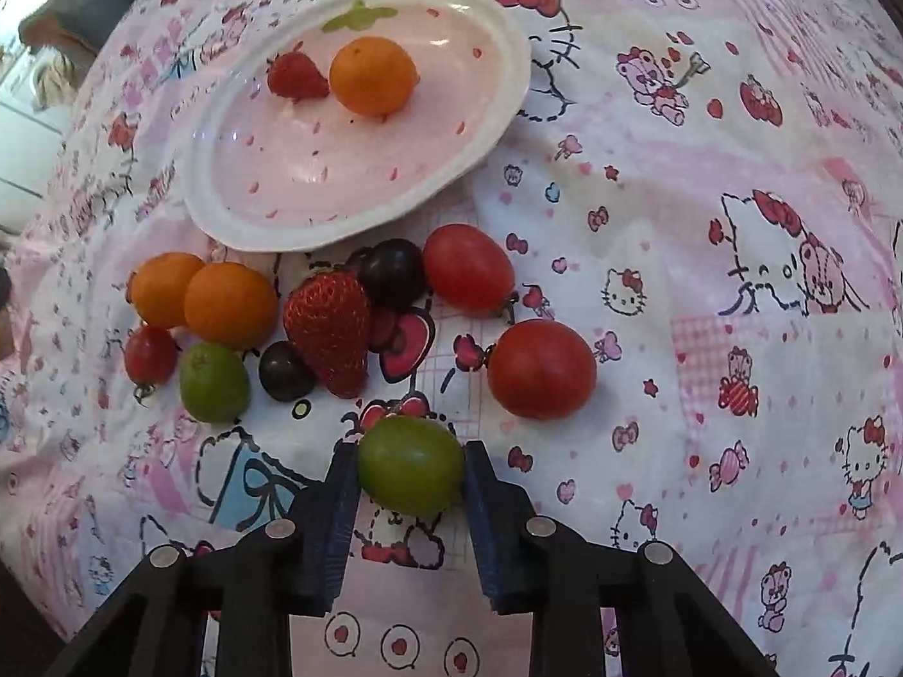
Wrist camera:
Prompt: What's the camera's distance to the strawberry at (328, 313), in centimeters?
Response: 13.6 centimeters

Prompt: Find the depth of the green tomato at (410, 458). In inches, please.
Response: 4.2 inches

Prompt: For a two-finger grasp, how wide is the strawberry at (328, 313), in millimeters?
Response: 31 millimeters

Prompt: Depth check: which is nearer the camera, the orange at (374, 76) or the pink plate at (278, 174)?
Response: the orange

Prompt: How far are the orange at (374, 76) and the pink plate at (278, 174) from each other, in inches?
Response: 3.0 inches

